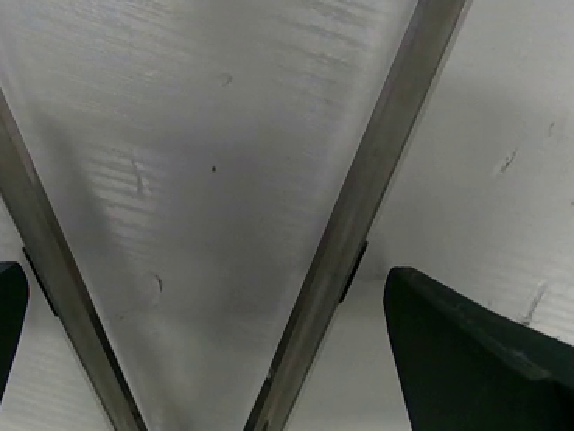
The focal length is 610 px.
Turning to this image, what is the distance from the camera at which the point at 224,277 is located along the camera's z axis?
154mm

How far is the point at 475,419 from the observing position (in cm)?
10.0

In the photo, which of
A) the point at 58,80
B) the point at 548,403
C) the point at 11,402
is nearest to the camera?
the point at 548,403

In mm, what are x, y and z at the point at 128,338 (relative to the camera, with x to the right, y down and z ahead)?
(-42, 33, 158)

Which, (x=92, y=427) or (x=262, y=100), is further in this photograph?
(x=92, y=427)

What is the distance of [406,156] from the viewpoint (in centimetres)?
14.6

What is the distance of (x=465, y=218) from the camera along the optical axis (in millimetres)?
153

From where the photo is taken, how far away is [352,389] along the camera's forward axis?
16.9cm

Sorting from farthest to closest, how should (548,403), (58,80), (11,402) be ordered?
(11,402) > (58,80) > (548,403)

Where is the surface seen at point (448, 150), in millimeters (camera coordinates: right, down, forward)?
(37, -15, 146)

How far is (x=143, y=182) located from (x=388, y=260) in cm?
6.3

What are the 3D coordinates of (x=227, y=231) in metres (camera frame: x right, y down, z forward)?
(-0.015, 0.004, 0.149)

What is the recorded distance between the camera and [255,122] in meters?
0.140

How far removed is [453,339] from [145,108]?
0.267 feet

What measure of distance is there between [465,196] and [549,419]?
7.9 centimetres

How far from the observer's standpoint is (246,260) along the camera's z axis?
6.00 inches

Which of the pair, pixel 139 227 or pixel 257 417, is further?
pixel 257 417

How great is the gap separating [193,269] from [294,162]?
0.122ft

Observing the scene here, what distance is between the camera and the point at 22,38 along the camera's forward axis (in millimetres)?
128

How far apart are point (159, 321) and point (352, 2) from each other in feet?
0.298

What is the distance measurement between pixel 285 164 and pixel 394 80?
31 millimetres

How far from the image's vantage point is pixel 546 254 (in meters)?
0.158
